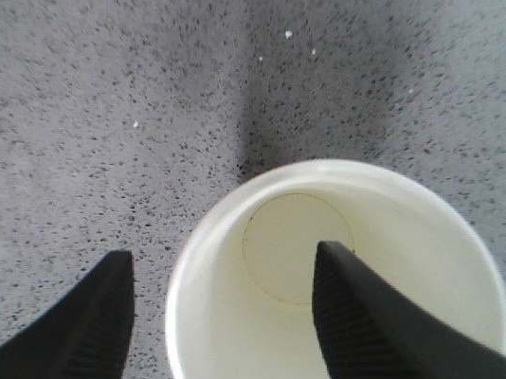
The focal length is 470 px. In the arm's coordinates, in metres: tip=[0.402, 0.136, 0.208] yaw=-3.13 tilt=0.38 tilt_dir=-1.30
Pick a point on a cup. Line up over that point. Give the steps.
Cup: pixel (243, 349)
Where the gripper would land: (232, 242)
Offset right in the picture ≈ 0.005 m
Offset up in the picture ≈ -0.039 m
Picture right, in the arm's axes = (cos(yaw), sin(yaw)) = (cos(-3.13), sin(-3.13)) = (-1.000, -0.012)
Picture up, in the arm's axes = (-sin(yaw), cos(yaw)) = (0.012, -1.000)
Move = offset right × picture right + offset up × picture up = 0.005 × (-1.000, -0.012) + (-0.039) × (0.012, -1.000) = (-0.005, 0.039) m
Goal = tip + move = (0.402, 0.136) + (-0.005, 0.039) = (0.397, 0.175) m
Distance to move = √((-0.005)² + 0.039²) = 0.039 m
Lined up before the move (within 0.02 m)? 0.039 ≥ 0.02, so no
